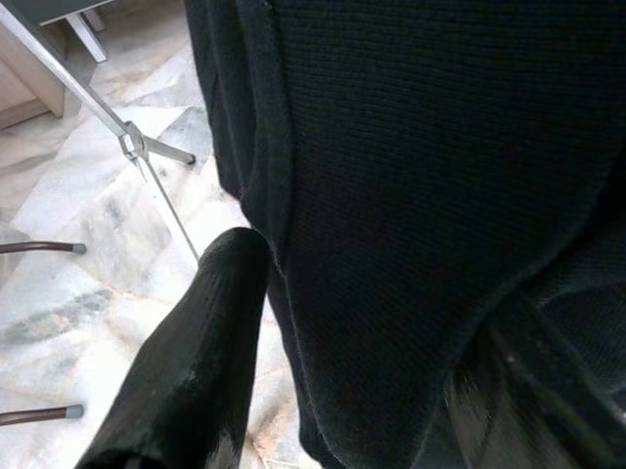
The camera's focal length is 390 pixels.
the surface at (64,288) depth value ... 88.8 cm.
lens-to-surface at (484,18) distance ... 6.4 cm.
camera range to the surface at (382,397) ... 7.7 cm.
the surface at (478,345) distance to camera ... 6.9 cm.
